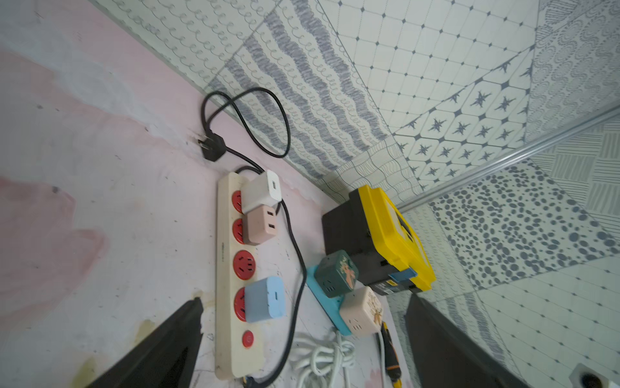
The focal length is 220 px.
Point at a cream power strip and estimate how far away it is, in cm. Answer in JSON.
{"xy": [240, 359], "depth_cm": 24.0}
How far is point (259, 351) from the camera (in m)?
0.262
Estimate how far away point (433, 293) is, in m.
0.748
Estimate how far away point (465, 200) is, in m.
0.802
